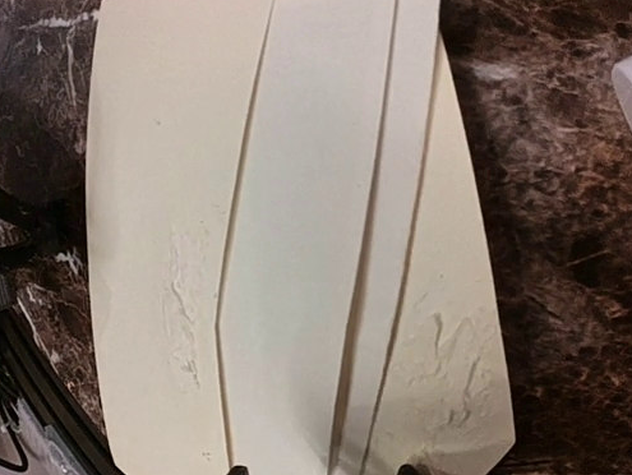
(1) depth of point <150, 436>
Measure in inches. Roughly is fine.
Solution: Its depth is about 6 inches.
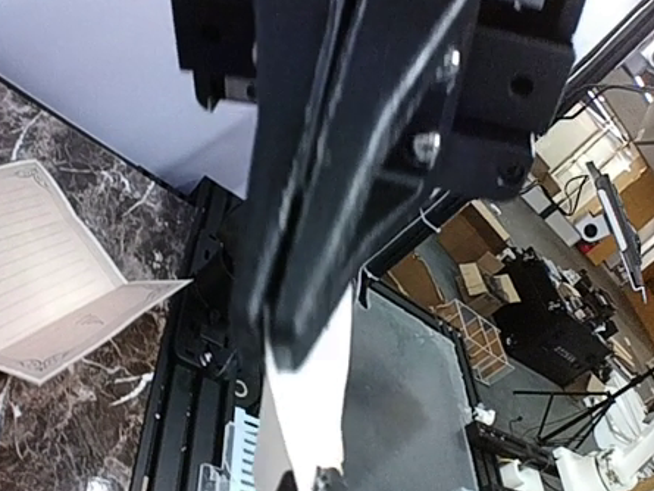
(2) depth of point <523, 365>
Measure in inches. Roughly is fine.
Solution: Its depth is about 131 inches.
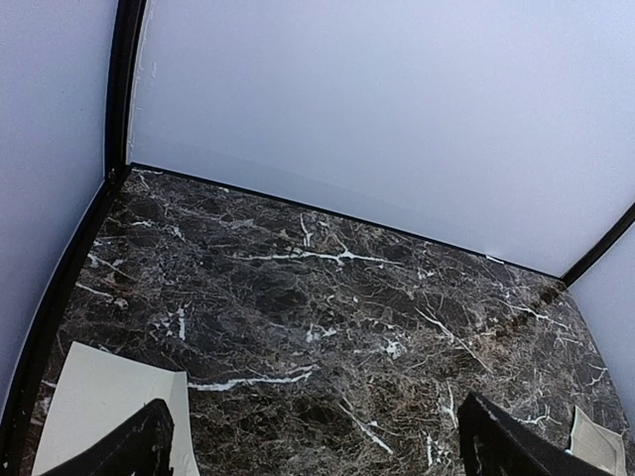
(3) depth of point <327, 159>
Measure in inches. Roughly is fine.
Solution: Its depth is about 21 inches.
